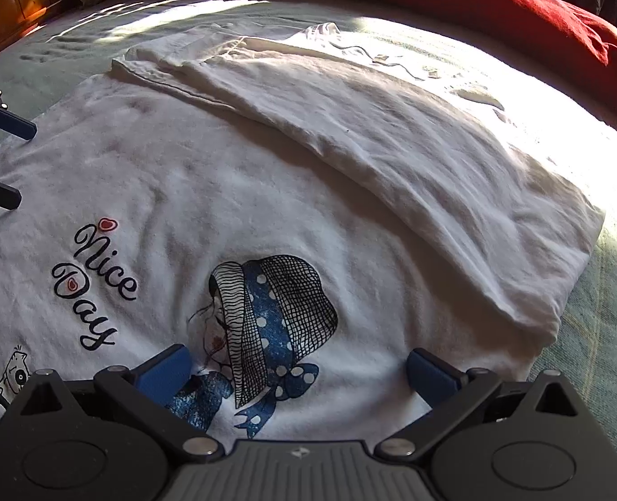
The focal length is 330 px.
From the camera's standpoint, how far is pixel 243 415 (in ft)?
0.40

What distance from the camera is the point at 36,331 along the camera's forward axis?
133 mm

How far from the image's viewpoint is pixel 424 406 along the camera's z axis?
0.13m

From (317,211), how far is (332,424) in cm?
10.6

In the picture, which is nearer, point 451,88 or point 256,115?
point 256,115

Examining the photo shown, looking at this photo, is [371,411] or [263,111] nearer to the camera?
[371,411]

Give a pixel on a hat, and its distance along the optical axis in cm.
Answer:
(266, 324), 14.3 cm

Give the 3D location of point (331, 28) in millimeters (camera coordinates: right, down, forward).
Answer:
(30, -268, 339)

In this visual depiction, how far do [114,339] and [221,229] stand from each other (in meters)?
0.08

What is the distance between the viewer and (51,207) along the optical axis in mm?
182

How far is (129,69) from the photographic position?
0.908 ft

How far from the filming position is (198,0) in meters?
0.53

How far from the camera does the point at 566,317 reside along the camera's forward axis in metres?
0.15

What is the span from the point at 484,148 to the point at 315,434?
0.21 meters

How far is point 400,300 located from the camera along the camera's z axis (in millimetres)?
151

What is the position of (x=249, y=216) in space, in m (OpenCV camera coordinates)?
(-0.031, -0.018, 0.172)

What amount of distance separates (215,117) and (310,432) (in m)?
0.21

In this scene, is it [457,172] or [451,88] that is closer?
[457,172]
